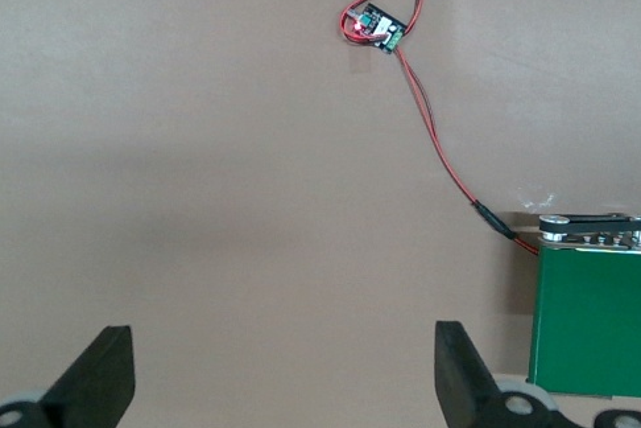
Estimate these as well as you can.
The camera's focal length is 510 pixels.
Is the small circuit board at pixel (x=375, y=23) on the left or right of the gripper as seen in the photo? Looks like right.
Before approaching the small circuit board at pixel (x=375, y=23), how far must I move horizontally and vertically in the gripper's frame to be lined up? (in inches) Move 2.7 in to the right and 6.1 in up.
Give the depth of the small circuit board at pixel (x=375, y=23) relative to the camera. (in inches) The depth is 21.5 in.
